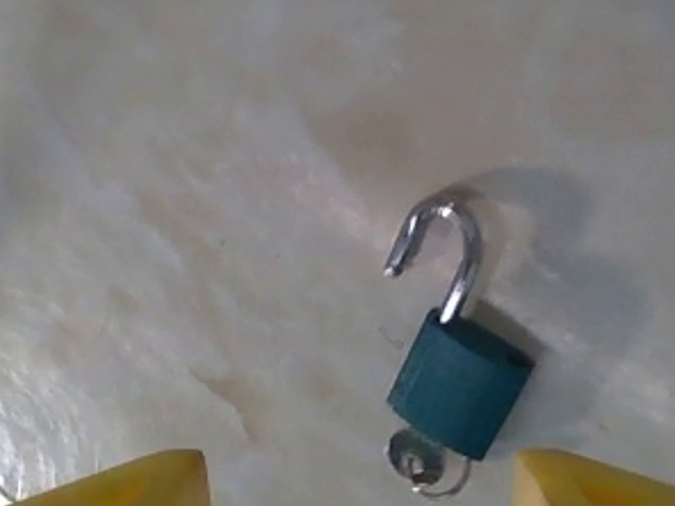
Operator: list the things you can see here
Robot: padlock, key ring, gripper fingers, marbled surface
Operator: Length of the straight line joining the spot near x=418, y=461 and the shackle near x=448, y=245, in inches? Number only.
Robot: 2.1
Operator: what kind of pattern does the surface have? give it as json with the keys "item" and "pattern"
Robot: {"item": "surface", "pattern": "marbled"}
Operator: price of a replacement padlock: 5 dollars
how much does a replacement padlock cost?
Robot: 5 dollars
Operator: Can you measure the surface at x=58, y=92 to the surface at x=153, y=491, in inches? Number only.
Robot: 7.3
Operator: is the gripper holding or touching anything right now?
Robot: no, the gripper's jaws are open and not holding anything.
